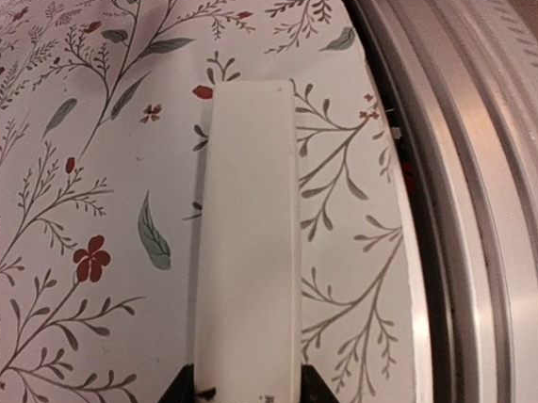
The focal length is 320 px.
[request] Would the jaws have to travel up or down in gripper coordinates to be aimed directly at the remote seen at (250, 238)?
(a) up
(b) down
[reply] a
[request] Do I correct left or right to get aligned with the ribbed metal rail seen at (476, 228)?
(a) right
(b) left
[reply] a
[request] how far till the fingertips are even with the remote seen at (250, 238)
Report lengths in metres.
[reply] 0.015 metres
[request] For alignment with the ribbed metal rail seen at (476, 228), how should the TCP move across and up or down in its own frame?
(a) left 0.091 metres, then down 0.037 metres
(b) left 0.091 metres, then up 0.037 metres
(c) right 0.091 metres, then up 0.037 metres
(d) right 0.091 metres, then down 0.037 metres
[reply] c
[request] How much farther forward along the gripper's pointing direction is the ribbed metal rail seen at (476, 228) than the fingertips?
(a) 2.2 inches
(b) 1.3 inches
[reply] b
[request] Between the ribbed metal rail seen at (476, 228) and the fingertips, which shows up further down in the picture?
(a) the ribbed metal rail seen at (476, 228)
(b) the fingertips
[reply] b
